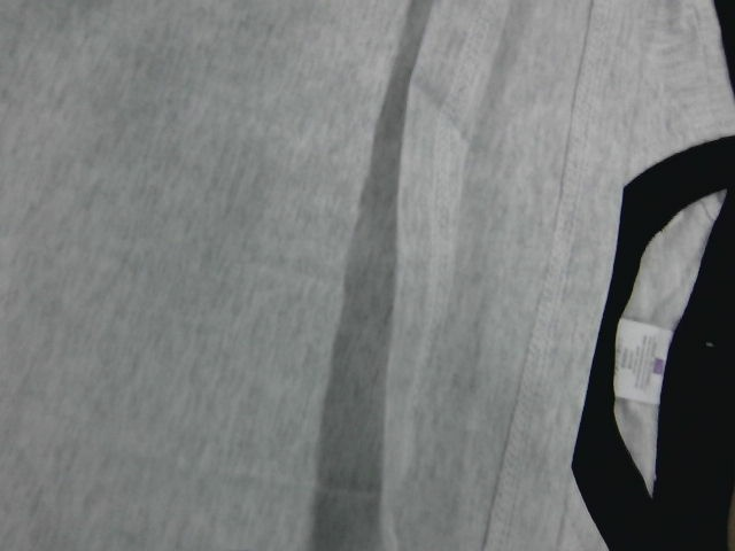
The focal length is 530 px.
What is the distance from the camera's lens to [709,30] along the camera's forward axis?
0.196m

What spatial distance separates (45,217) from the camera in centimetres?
15.4

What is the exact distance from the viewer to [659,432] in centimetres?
17.9

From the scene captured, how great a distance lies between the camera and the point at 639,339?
0.181 m

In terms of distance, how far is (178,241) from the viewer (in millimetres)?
160

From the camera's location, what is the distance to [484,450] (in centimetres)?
16.8

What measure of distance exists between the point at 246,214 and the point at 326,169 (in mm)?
29

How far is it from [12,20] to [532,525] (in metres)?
0.222

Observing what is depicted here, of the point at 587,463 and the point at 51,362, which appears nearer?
the point at 51,362

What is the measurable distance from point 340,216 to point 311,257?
1.6 cm

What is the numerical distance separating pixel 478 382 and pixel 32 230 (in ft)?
0.465

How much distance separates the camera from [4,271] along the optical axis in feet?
0.496

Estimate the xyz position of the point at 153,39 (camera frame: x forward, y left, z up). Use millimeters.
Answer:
(164, 67, 73)

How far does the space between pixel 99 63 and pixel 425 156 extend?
0.343 ft

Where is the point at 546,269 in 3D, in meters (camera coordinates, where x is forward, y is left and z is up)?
(0.177, -0.059, 0.002)

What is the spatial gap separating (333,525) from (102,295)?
0.316ft

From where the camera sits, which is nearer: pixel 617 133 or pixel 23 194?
pixel 23 194

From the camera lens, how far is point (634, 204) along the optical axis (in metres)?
0.184

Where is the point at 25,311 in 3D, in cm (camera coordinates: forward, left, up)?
(15.1, 9.8, -1.1)

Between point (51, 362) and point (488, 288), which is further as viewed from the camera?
point (488, 288)

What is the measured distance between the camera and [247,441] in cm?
15.8
